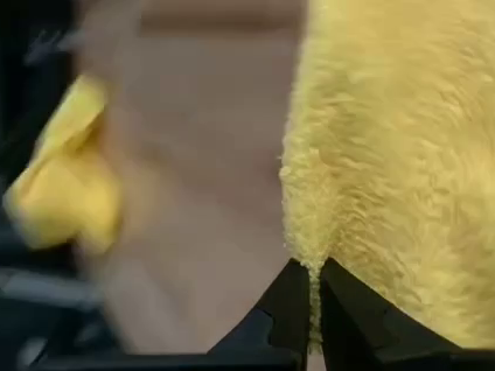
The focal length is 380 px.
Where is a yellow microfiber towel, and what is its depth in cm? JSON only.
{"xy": [63, 198], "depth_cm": 39.1}
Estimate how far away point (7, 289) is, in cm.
51.0
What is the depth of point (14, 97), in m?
0.488
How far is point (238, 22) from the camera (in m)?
0.211
